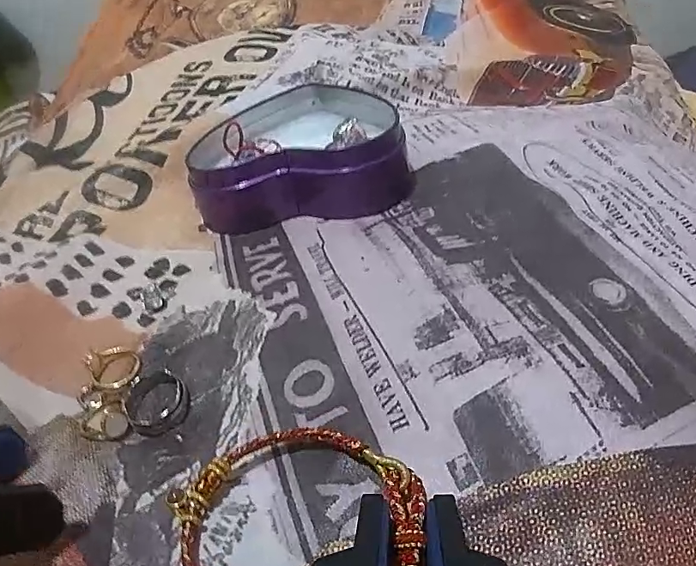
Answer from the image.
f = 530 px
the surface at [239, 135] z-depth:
0.267 m.
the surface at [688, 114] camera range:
0.385 m.
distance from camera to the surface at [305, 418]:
0.148 m.
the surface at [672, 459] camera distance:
0.111 m.
